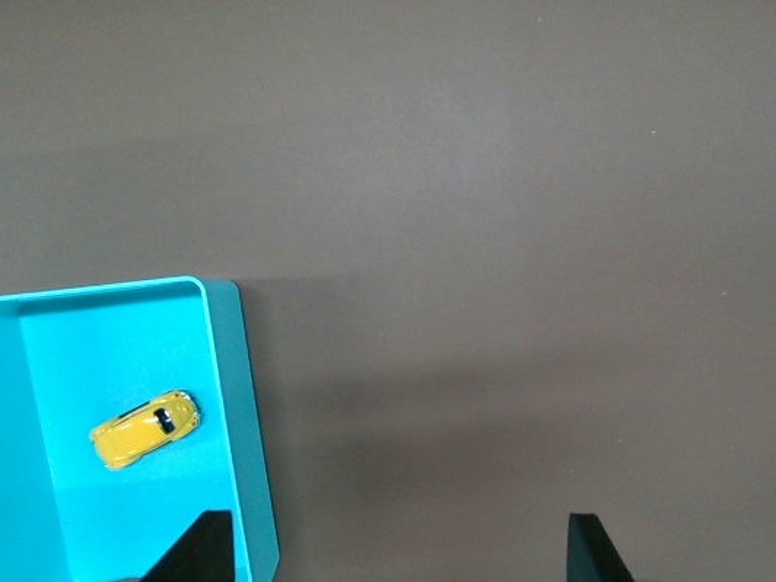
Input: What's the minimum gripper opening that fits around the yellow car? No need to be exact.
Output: 4 centimetres
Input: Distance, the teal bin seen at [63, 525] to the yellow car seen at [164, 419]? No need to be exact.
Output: About 18 centimetres.
